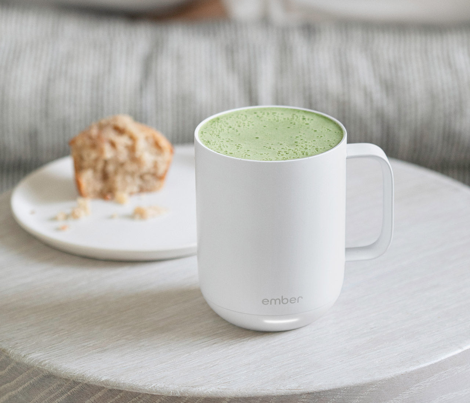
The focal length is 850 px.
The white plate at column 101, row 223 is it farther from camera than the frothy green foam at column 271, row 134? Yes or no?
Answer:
Yes.
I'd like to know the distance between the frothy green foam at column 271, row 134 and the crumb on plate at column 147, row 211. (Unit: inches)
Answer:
That's roughly 5.9 in.
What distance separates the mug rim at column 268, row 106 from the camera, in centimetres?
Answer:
Roughly 47.9 cm from the viewpoint.
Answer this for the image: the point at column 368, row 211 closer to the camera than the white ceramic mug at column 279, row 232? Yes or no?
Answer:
No.
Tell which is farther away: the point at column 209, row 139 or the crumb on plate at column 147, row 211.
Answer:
The crumb on plate at column 147, row 211 lies farther out.
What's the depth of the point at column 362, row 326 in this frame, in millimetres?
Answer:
It's roughly 464 mm from the lens.
